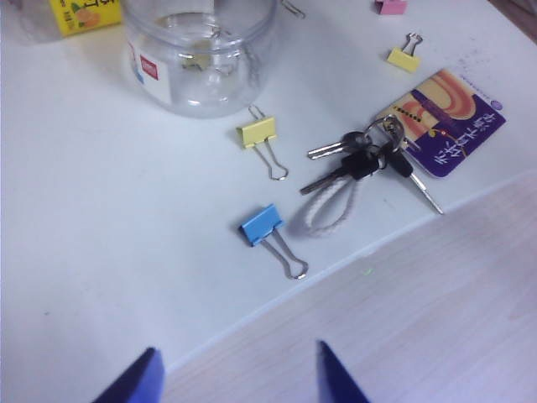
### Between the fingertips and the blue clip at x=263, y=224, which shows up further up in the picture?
In the picture, the blue clip at x=263, y=224 appears further up.

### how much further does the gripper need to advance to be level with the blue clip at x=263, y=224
Close to 13.5 cm.

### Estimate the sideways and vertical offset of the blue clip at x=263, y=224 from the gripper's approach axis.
Go 0.1 cm right and 4.7 cm down.

